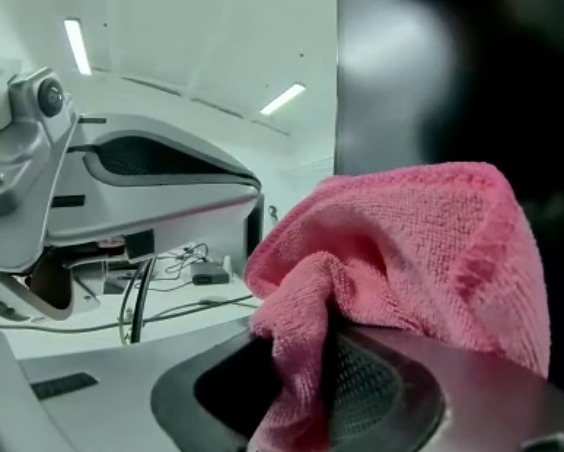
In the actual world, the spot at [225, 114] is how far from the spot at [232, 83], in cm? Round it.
84 cm.
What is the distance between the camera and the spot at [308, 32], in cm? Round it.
213 cm.
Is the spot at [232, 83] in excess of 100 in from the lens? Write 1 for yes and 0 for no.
1
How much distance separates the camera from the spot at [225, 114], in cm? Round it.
405 cm.
